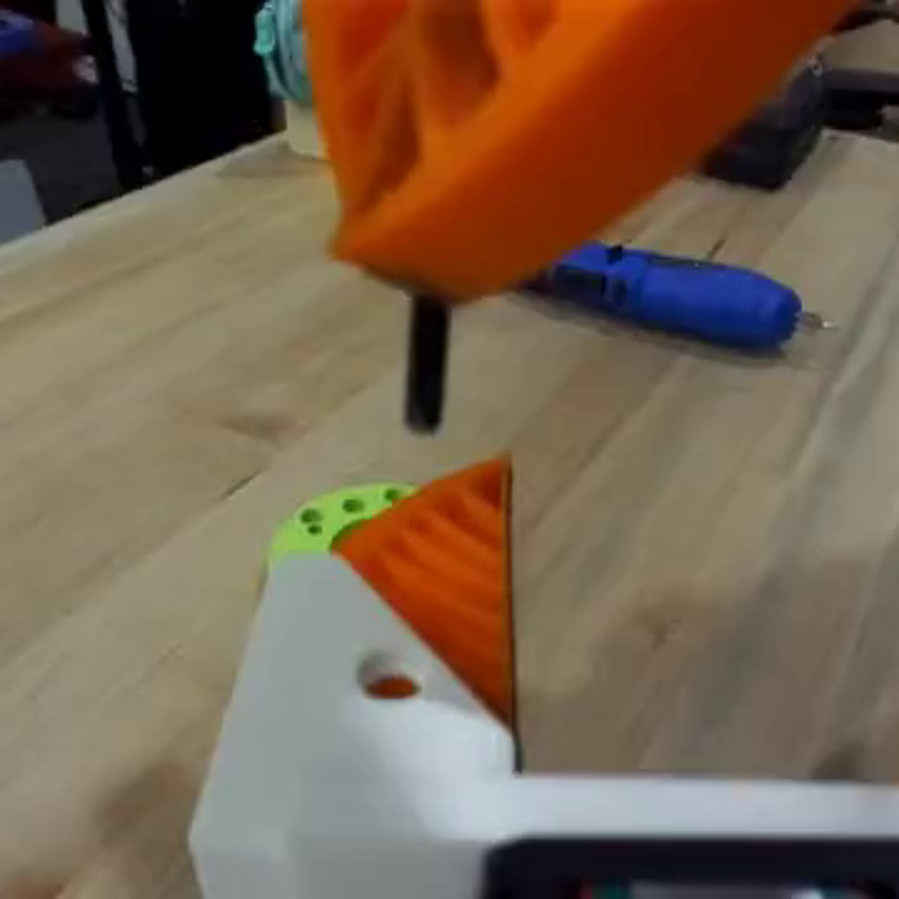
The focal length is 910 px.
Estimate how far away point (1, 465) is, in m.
0.447
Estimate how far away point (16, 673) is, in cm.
35.0
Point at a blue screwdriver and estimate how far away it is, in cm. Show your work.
Position in the image: (702, 300)
Edge pixels: (669, 334), (687, 261)
Apparent span = √((687 - 669)² + (334 - 261)²) = 75 px
Real span ≈ 4.5 cm
Distance = focal length · real span / apparent span = 910 · 4.5 / 75 = 54.6 cm
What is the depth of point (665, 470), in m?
0.465
